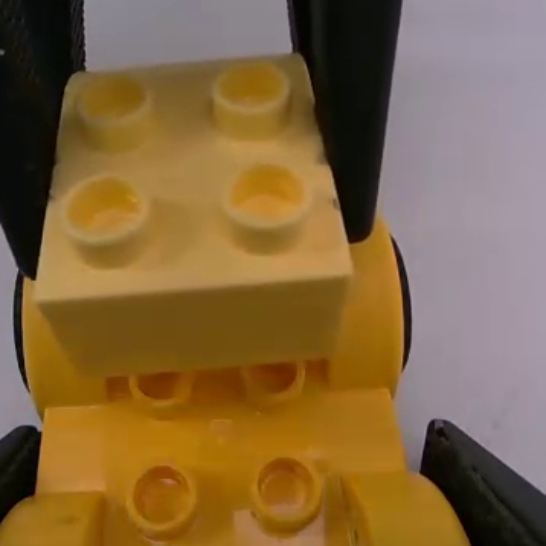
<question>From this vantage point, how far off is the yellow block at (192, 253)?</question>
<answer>6.4 cm</answer>
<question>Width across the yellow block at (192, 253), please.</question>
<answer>3.3 cm</answer>
